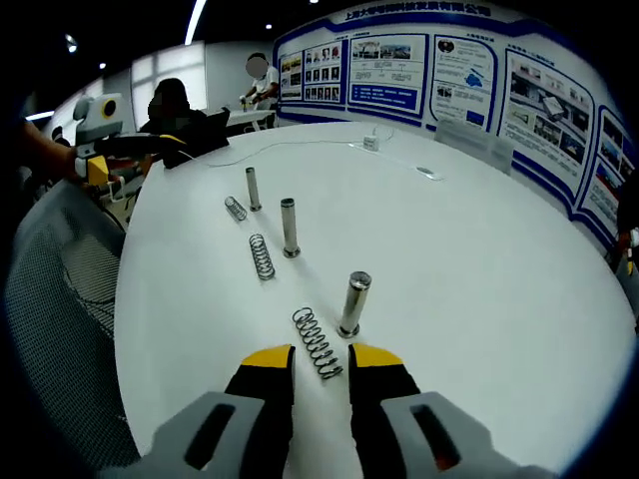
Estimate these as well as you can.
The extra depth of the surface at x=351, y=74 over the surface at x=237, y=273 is 1908 mm.
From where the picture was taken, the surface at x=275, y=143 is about 565 mm away.
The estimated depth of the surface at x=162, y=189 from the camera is 346 mm.
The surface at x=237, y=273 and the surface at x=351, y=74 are 3052 mm apart.
